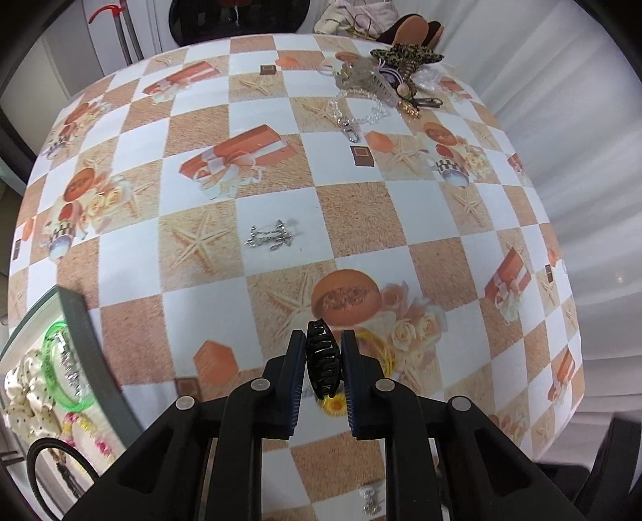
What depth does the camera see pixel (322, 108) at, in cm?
22.3 cm
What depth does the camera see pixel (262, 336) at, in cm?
16.2 cm
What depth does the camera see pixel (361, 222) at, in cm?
19.8 cm
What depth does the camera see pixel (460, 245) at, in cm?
21.5 cm
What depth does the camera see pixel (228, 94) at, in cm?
20.7 cm
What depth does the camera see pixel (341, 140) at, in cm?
21.6 cm
